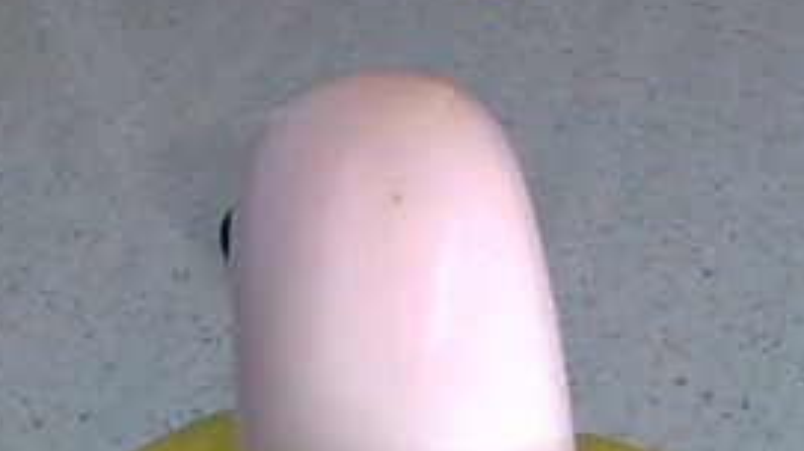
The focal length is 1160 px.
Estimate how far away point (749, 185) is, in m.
0.438
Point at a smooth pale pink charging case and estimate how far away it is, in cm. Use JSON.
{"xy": [402, 378], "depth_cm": 6.1}
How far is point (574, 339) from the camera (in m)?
0.392
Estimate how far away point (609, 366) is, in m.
0.379
